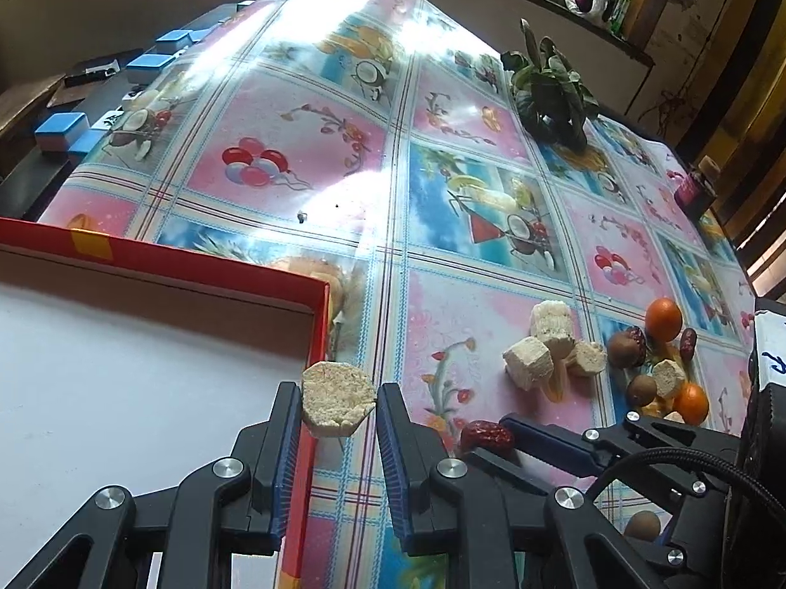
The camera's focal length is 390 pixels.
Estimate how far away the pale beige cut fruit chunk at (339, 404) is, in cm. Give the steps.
Physical size ≈ 2.4 cm
Endpoints: (339, 362), (339, 437)
Apparent size = 437 - 362 = 75 px
Distance from the camera = focal length · physical size / apparent size = 390 · 2.4 / 75 = 12.5 cm
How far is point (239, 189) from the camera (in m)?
0.24
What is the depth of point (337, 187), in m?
0.27
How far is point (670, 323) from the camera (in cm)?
22.0
